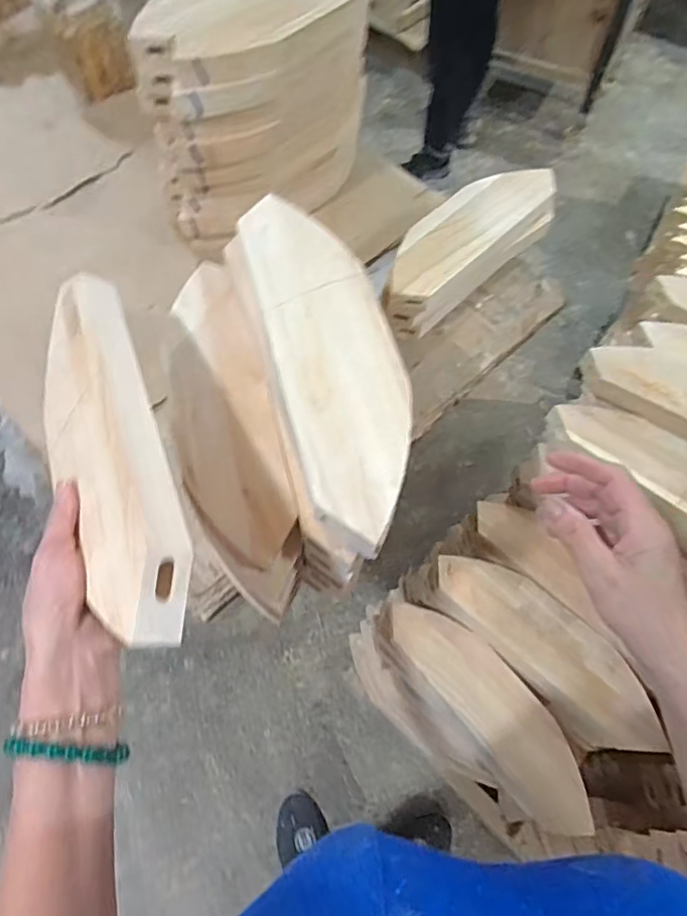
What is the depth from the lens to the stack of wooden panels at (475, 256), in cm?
78.3
